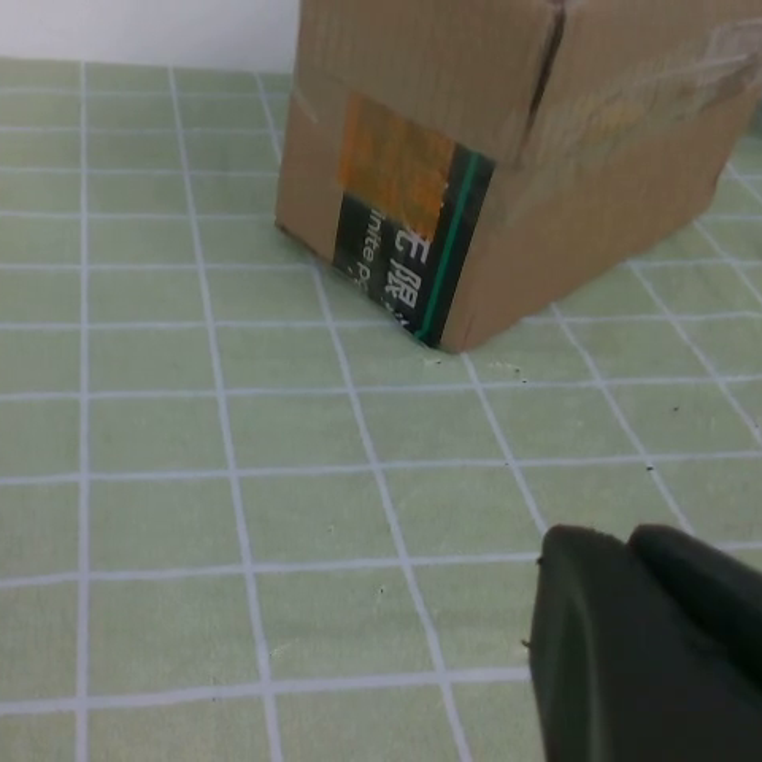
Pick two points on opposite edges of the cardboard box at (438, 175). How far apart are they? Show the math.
Actual span ≈ 20.5 cm
Edge pixels: (281, 175), (718, 175)
Span in the image = 718 - 281 = 437 px
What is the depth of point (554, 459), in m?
0.34
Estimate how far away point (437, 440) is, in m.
0.34
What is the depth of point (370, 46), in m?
0.34
